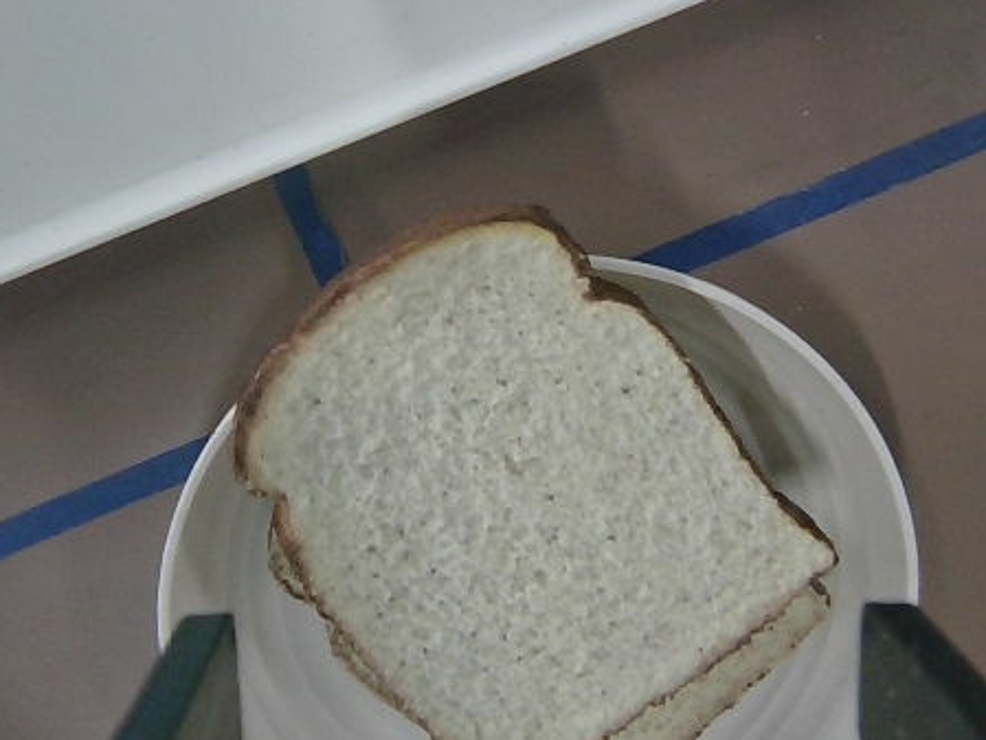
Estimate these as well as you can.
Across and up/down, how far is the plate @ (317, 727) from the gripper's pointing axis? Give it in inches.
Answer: You'd move 2.2 inches left and 3.3 inches down.
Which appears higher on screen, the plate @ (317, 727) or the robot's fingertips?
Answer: In the photo, the robot's fingertips appear higher than the plate @ (317, 727).
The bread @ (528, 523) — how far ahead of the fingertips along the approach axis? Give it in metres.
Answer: 0.072 metres more.
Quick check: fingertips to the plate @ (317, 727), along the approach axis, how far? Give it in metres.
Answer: The plate @ (317, 727): 0.121 metres.
